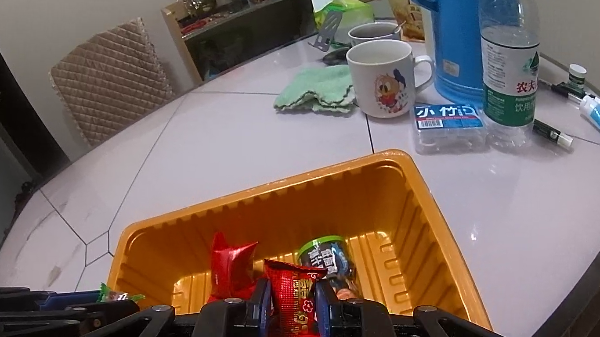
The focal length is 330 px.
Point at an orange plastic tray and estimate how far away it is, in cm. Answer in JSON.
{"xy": [425, 207], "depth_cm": 21.4}
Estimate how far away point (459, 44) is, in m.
0.329
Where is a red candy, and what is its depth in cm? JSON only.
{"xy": [230, 264], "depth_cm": 26.1}
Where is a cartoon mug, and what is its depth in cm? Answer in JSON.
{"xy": [384, 82], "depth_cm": 35.6}
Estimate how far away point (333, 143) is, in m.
0.401
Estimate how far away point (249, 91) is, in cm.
57.7
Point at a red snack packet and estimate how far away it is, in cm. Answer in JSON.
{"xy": [294, 299], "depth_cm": 13.6}
